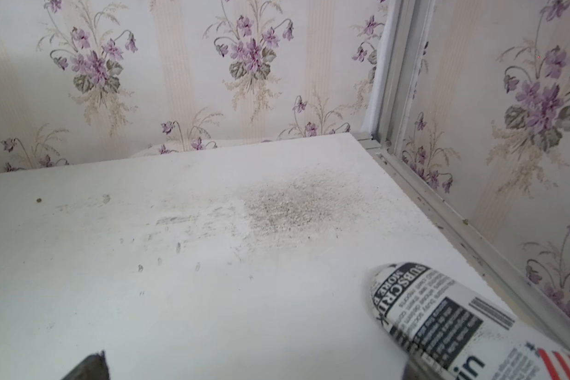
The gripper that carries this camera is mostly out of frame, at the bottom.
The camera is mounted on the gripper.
tool tip to the newspaper-print pouch at (475, 343) along axis:
7.1 centimetres
L/R of the newspaper-print pouch at (475, 343) w.r.t. gripper:
Right
